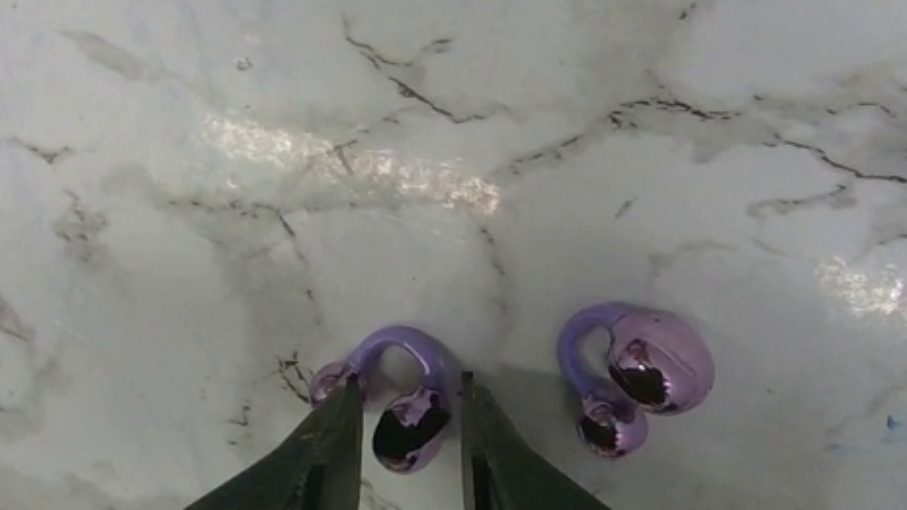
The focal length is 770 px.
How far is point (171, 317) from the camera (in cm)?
17.4
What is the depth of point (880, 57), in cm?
11.2
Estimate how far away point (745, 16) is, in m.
0.115
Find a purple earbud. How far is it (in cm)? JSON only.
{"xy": [659, 364], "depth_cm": 12.6}
